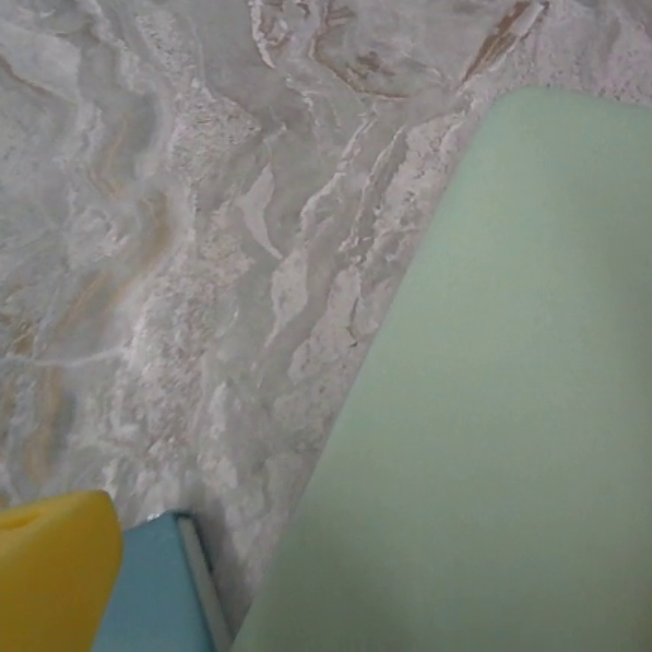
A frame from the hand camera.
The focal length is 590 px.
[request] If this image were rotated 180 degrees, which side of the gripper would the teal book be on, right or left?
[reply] Right.
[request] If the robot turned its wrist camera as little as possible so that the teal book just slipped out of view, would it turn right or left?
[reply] Right.
